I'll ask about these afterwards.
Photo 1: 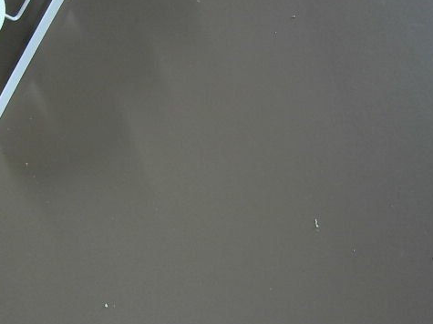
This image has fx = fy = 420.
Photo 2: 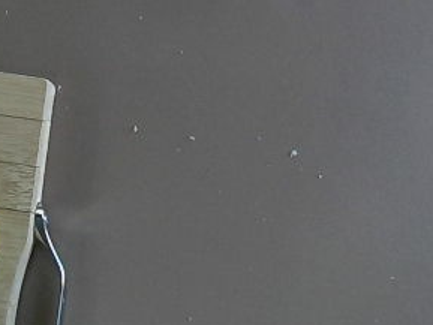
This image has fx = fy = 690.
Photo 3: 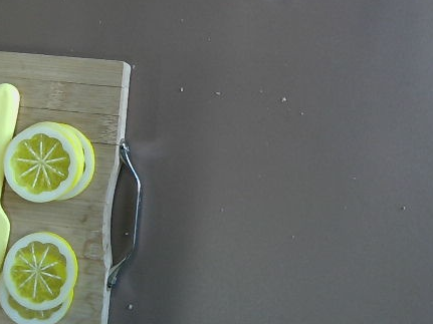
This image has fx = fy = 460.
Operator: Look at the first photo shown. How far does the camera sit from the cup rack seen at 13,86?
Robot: approximately 40.5 cm
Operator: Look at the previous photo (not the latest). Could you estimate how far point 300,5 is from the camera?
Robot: approximately 35.9 cm
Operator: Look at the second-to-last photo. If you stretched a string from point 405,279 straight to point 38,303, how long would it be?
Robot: approximately 18.7 cm
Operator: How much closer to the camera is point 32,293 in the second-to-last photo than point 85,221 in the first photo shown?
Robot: 5.6 cm
